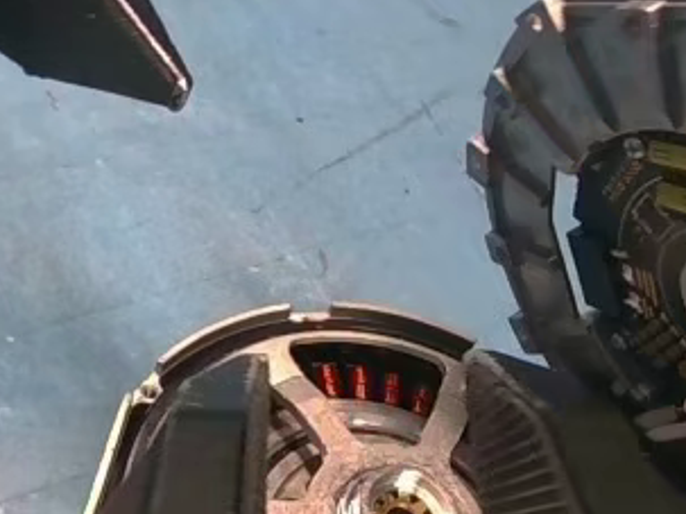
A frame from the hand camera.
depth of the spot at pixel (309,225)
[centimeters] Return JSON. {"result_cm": 23.4}
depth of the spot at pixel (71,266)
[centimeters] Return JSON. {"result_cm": 20.5}
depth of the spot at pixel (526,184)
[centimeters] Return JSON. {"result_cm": 13.1}
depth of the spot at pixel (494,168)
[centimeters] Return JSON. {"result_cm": 13.4}
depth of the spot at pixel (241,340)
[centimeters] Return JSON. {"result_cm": 16.2}
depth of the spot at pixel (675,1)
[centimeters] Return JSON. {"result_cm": 9.3}
